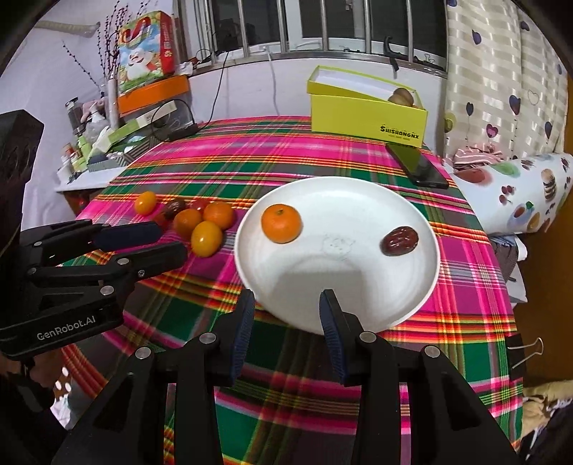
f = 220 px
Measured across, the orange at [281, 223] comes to 4 cm.
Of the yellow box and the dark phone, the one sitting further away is the yellow box.
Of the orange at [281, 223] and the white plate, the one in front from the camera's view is the orange.
